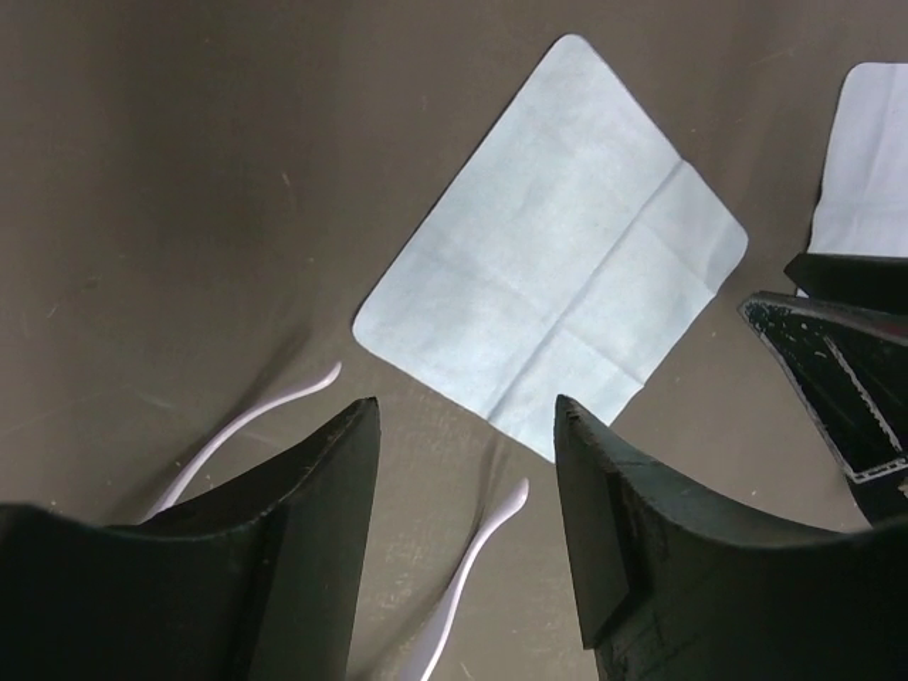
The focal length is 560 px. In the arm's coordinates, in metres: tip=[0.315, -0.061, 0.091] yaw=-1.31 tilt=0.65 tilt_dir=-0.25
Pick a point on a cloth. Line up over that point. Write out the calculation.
Cloth: at (575, 247)
Spot straight below the gripper: (399, 334)
Error right in the picture ≈ 0.075 m
Error up in the picture ≈ 0.030 m
Picture right, in the arm's axes = (cos(yaw), sin(yaw)) = (cos(-1.31), sin(-1.31)) = (0.258, -0.966)
Picture up, in the arm's axes = (-sin(yaw), cos(yaw)) = (0.966, 0.258)
Move = error right · picture right + error up · picture up = 0.075 · (0.258, -0.966) + 0.030 · (0.966, 0.258) = (0.048, -0.065) m
Target = tip + move = (0.315, -0.061) + (0.048, -0.065) = (0.363, -0.126) m
Distance to move = √(0.048² + (-0.065)²) = 0.081 m
Lined up already (within 0.02 m)? 0.081 ≥ 0.02, so no
